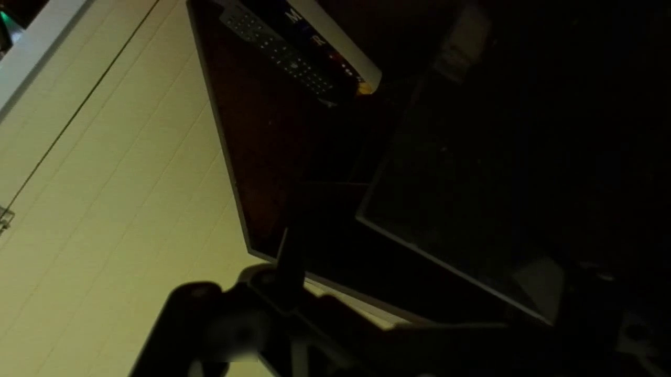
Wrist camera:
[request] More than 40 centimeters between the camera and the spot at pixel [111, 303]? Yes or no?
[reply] Yes.
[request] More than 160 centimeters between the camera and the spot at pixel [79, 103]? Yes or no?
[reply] No.
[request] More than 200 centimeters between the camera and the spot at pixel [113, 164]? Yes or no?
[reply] No.
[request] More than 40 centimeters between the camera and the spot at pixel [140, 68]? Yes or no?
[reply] Yes.
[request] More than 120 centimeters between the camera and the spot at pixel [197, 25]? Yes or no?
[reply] No.
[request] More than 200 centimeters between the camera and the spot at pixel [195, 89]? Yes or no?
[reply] No.
